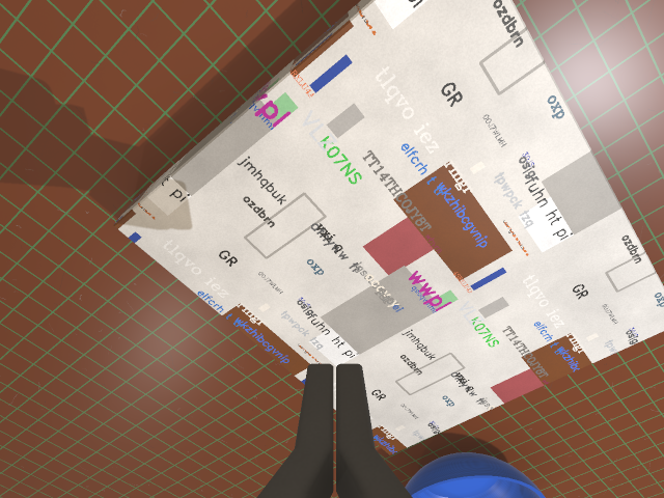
Judging by eye, the box at pixel <409, 218> is 23.0 cm from the camera.
The estimated depth of the bowl at pixel <471, 487> from the camera is 39.6 cm.
Along the camera's viewing axis, the spot at pixel <261, 169> is 21.7 cm out.
Of the pair the spot at pixel <427, 232> and the spot at pixel <583, 413>, the one farther out is the spot at pixel <583, 413>.
The estimated depth of the spot at pixel <249, 93> from the camera is 22.6 cm.
The distance from the box at pixel <409, 218> to the bowl at pixel <471, 487> is 28.4 cm.
Measured from the camera, the spot at pixel <286, 139> is 20.9 cm away.
The camera sees the spot at pixel <171, 213> at a depth of 23.0 cm.
